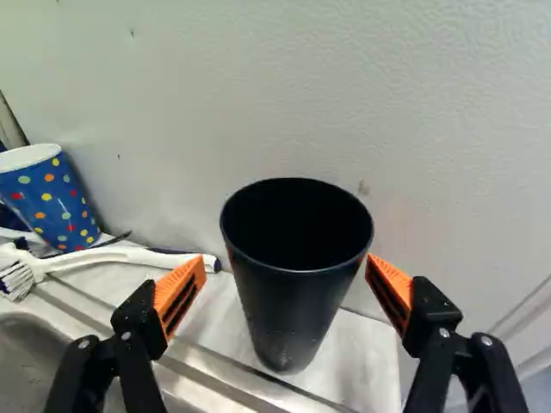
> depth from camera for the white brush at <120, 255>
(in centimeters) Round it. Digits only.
28
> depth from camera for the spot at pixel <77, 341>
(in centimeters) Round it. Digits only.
10
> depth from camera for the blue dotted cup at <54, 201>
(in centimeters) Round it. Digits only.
26
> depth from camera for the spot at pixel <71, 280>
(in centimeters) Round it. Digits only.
27
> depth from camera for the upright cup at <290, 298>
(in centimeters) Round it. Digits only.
10
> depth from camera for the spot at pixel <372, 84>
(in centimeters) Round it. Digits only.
13
